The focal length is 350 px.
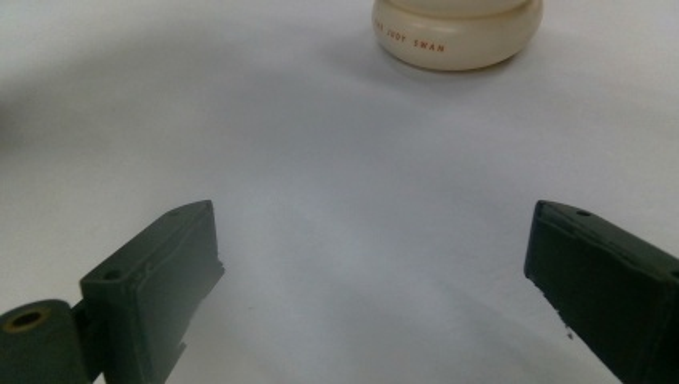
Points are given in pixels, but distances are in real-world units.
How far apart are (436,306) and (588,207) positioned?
0.079 meters

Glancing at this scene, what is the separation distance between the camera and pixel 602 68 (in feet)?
0.652

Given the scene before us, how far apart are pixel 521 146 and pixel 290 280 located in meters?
0.126

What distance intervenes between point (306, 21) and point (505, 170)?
197mm

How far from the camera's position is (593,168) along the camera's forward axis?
154mm

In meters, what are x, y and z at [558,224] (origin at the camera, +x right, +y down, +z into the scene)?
(0.051, 0.007, 0.080)

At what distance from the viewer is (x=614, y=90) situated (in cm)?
18.5

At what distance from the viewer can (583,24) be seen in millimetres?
228

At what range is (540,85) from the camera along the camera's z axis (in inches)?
7.66

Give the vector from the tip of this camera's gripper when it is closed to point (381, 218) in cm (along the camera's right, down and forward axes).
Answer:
(1.0, 0.3, 3.8)

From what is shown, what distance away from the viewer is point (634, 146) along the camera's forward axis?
0.525 ft

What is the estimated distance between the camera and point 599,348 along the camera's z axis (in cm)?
7.1

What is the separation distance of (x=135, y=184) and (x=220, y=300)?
8.8 cm

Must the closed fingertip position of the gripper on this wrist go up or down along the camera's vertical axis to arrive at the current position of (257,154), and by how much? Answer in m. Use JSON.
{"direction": "up", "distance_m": 0.029}

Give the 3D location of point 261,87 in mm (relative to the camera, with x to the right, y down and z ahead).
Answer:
(-49, -68, 223)

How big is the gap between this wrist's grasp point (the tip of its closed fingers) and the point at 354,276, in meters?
0.033

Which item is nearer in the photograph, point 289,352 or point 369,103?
point 289,352

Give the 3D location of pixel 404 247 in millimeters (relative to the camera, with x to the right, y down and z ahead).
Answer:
(27, 22, 140)

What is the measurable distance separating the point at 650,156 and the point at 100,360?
21.1cm

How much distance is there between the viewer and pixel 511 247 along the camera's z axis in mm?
135

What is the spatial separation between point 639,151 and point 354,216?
0.134 metres

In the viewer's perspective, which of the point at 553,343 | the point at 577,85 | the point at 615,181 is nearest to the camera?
the point at 553,343

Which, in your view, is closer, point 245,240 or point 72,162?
point 245,240

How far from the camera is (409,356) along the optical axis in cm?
11.5

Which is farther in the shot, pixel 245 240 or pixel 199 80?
pixel 199 80

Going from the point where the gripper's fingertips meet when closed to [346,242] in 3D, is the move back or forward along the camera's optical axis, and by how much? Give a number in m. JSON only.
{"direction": "forward", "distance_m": 0.032}

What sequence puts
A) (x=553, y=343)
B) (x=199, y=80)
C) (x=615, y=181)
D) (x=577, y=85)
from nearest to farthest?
1. (x=553, y=343)
2. (x=615, y=181)
3. (x=577, y=85)
4. (x=199, y=80)
